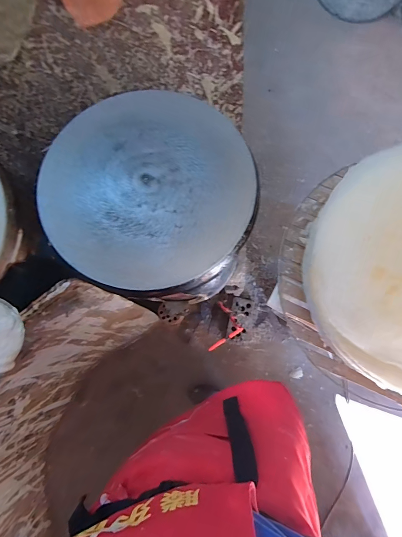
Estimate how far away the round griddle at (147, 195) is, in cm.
57.8
